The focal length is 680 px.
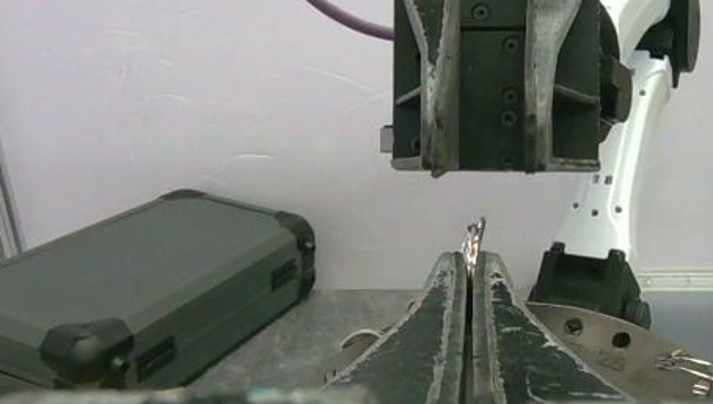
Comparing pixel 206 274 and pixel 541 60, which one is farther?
pixel 206 274

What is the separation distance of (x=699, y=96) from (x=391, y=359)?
75.2 cm

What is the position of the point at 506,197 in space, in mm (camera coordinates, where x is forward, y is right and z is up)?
(819, 185, 6)

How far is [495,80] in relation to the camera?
0.232 m

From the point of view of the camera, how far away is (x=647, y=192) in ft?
2.530

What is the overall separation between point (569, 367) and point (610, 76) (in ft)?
0.983

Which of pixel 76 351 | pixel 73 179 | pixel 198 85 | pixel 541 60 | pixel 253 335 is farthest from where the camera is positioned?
pixel 73 179

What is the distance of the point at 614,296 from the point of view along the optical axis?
466 mm

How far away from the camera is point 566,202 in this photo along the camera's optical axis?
800 millimetres

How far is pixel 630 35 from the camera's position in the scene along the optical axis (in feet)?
1.475

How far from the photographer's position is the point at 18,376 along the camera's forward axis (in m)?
0.628

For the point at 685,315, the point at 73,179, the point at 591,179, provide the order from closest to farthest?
the point at 591,179 < the point at 685,315 < the point at 73,179

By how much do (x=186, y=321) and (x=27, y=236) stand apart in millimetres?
460

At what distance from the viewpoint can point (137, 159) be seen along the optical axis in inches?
37.12

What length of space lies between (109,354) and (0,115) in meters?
0.512

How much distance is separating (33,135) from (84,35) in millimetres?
159

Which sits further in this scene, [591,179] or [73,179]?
[73,179]

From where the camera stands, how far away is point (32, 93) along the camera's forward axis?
953 millimetres

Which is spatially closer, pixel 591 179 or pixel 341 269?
pixel 591 179

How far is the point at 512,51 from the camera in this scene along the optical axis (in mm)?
228

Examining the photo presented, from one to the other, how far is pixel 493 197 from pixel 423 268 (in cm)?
13.4

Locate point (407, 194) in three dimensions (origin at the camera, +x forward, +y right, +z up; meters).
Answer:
(0.853, 0.066, 0.010)

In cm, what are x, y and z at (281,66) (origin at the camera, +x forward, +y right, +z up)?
(84.9, -8.6, 16.4)
